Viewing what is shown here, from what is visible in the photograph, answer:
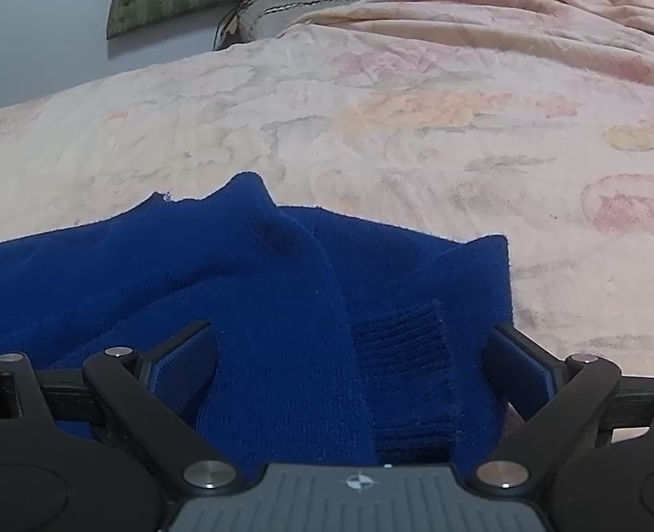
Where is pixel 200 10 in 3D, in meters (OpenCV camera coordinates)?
(-0.363, -0.700, 1.223)

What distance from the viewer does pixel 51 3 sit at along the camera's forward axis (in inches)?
43.13

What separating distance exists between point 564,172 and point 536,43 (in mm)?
192

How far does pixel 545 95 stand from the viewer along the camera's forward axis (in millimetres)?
295

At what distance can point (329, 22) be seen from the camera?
1.846 feet

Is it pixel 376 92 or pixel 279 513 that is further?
pixel 376 92

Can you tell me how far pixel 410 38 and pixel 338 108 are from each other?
162 mm

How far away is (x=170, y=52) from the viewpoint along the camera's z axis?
4.164ft

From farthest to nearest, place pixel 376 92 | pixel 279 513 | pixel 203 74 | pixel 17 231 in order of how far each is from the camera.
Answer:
pixel 203 74
pixel 376 92
pixel 17 231
pixel 279 513

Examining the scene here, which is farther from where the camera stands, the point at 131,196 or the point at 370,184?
the point at 131,196

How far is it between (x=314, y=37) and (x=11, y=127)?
393 mm

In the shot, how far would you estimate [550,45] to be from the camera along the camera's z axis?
340mm

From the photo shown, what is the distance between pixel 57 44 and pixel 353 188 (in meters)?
1.341

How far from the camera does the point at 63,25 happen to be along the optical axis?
114.2 centimetres

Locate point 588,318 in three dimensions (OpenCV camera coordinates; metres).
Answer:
(0.089, 0.020, 0.154)

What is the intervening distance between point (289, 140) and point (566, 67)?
21.8 centimetres

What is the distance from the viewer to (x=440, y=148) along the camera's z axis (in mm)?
264

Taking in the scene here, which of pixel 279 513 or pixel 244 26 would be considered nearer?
pixel 279 513

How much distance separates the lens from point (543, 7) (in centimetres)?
41.7

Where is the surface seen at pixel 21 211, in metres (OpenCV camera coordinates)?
(-0.224, -0.033, 0.313)

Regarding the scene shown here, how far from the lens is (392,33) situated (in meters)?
0.475

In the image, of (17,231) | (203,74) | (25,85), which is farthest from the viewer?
(25,85)

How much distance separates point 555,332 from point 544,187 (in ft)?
0.298
